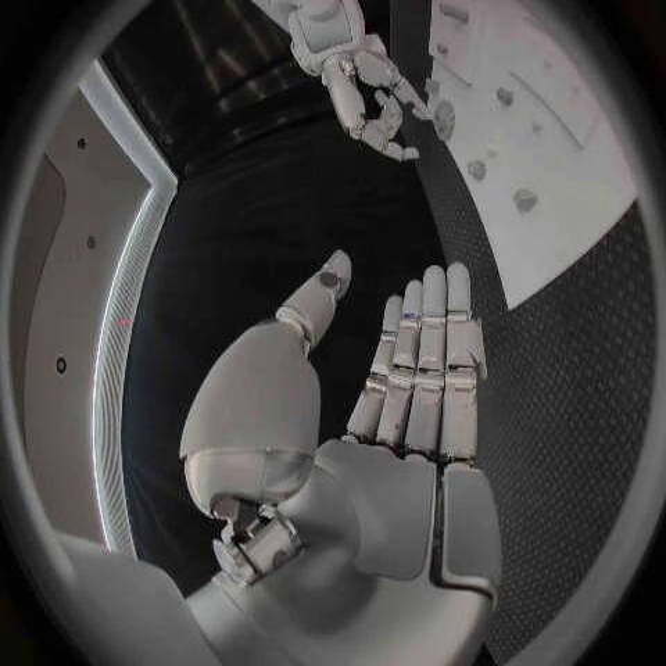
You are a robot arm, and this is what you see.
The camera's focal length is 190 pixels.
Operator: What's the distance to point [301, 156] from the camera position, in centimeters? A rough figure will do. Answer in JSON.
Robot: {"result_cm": 98}
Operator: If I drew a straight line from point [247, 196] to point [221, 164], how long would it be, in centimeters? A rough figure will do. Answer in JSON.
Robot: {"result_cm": 61}
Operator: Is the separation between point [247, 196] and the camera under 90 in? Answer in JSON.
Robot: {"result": true}
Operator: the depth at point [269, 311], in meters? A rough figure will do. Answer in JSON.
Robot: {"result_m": 0.77}
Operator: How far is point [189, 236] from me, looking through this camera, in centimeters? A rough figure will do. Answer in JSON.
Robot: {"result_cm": 100}
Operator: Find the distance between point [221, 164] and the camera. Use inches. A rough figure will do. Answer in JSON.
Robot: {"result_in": 45}
